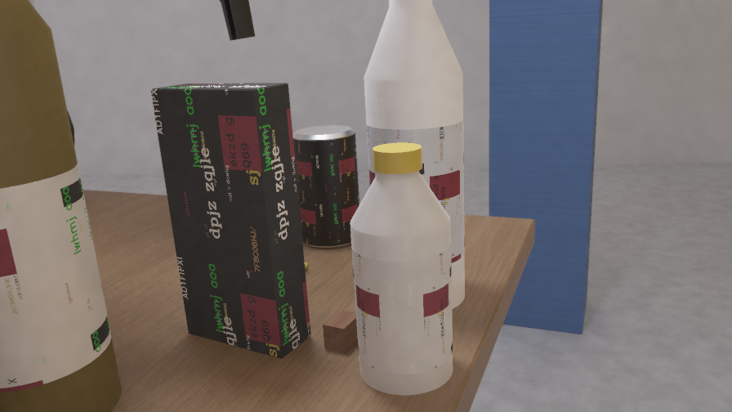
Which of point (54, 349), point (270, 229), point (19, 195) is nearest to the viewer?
point (19, 195)

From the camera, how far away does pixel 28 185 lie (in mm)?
323

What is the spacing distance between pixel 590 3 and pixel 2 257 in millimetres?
1600

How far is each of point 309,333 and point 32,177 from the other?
223mm

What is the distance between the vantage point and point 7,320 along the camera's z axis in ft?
1.08

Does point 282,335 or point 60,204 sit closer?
point 60,204

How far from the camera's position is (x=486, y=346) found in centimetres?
45.7

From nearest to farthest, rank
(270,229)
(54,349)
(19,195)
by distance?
1. (19,195)
2. (54,349)
3. (270,229)

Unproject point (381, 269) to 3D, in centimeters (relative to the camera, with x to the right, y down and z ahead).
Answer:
(0.9, 3.8, 36.3)

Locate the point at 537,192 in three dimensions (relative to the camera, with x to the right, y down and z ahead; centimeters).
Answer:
(50.5, -4.0, 179.7)

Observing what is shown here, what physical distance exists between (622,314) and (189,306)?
182.1 cm

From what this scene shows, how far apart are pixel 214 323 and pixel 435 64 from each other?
0.25 m

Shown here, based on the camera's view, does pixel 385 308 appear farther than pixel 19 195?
Yes

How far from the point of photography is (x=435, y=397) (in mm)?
381

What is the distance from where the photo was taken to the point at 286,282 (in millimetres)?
430

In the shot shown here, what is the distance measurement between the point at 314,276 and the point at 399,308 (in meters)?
0.22

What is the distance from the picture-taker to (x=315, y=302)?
1.708 ft

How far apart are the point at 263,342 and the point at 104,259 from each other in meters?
0.30

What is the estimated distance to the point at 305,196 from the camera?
629 millimetres

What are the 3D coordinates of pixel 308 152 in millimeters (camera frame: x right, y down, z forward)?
(-58, -54, 611)

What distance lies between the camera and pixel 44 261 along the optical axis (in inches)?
13.19

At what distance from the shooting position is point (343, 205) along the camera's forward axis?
62.9 centimetres

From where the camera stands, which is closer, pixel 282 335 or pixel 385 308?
pixel 385 308
